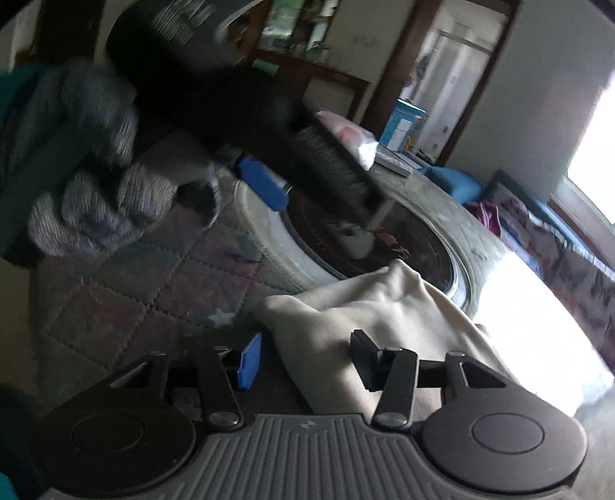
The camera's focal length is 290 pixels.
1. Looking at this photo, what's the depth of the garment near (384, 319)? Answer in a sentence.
The distance between the lens and the garment near (384, 319) is 19.4 centimeters.
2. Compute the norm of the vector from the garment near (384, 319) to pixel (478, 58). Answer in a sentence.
From the garment near (384, 319) to pixel (478, 58) it is 460.7 centimeters.
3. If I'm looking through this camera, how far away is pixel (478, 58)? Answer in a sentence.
From the viewpoint of this photo, pixel (478, 58) is 272.5 centimeters away.
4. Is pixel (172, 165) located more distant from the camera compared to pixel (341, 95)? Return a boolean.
false
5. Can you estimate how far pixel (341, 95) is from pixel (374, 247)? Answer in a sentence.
Pixel (374, 247) and pixel (341, 95) are 248.1 centimeters apart.
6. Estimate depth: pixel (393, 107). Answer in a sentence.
In this image, the depth of pixel (393, 107) is roughly 222.1 centimeters.
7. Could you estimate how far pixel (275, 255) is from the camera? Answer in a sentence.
The distance from the camera to pixel (275, 255) is 24.7 centimeters.
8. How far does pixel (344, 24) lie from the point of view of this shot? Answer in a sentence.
The range from the camera to pixel (344, 24) is 199.8 centimeters.
